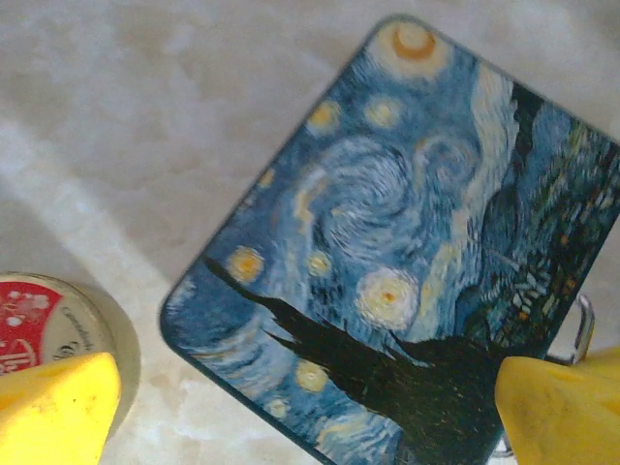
Is the padlock at x=582, y=329 less than 10 centimetres away from the gripper tips or not? (yes/no)
no
